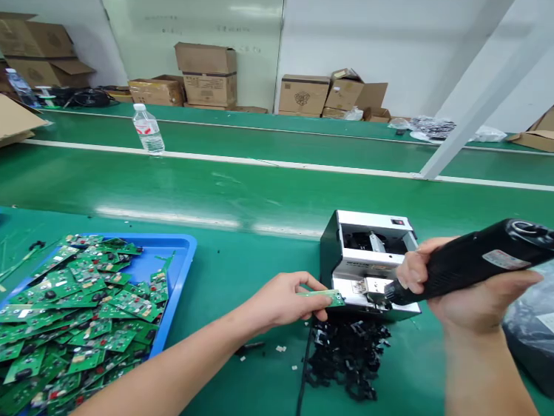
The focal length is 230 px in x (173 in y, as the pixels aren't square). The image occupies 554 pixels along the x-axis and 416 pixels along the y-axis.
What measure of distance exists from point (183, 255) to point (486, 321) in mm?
426

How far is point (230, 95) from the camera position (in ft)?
8.267

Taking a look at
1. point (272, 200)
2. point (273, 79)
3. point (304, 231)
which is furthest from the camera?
point (273, 79)

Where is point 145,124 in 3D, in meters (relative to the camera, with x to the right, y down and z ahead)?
(-0.444, -0.374, 0.731)

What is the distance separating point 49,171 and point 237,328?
89.9 centimetres

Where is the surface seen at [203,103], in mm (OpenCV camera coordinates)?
(-843, -1587, 2484)

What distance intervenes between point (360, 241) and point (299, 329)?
233 millimetres

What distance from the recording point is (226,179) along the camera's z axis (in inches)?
28.29

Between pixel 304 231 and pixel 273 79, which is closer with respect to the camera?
pixel 304 231

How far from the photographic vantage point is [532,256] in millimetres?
173

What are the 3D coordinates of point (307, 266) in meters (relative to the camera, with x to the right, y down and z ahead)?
(0.061, 0.155, 0.489)

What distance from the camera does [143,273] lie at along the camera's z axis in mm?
443

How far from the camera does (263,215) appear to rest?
2.016 ft

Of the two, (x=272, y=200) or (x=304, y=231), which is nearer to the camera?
(x=304, y=231)

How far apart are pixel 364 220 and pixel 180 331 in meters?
0.370

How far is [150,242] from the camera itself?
482 millimetres

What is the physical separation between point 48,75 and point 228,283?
389.9 centimetres

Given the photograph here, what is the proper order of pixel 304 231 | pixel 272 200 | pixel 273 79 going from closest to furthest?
pixel 304 231, pixel 272 200, pixel 273 79

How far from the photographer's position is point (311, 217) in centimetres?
62.7

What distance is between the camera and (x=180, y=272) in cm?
42.3

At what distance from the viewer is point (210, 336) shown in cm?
27.3

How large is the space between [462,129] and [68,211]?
1.134m
